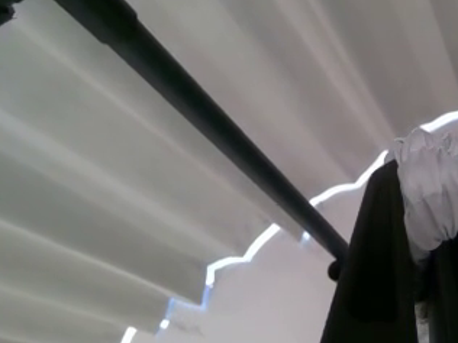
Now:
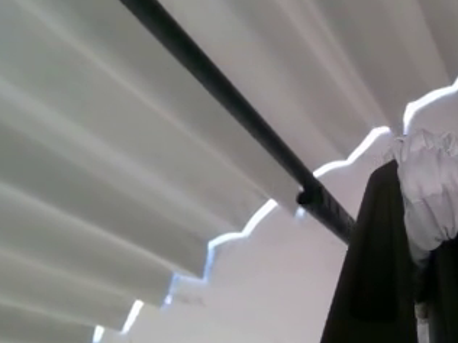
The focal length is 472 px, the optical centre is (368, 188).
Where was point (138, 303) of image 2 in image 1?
[131, 329]
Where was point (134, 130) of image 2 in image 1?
[132, 155]
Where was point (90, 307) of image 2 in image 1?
[81, 335]
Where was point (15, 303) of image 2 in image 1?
[0, 333]
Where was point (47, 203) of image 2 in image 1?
[36, 232]
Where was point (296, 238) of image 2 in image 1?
[298, 264]
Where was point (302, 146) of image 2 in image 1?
[308, 169]
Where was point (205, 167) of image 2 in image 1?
[206, 191]
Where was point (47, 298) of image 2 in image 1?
[34, 327]
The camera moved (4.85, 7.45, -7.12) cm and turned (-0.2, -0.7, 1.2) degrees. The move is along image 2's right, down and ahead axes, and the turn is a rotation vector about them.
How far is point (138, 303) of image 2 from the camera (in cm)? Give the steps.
In image 1: (131, 329)
Lens distortion: small
With the camera's turn undone = (131, 329) rotated by (0.2, 0.7, -1.2) degrees = (141, 331)
Parallax in y = 331 - 303 = 28 px
Pixels from centre = 331 - 188 = 143 px
Depth = (focal length * move down - pixels from centre * move ahead) / parallax = (472 * 7.45 - 143 * (-7.12)) / 28 = (3516.4 - (-1018.16)) / 28 = 4534.56 / 28 = 161.9 cm
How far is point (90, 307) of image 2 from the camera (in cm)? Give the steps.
In image 1: (81, 335)
Lens distortion: too large to triangulate
Depth by eye ≈ 147.9 cm
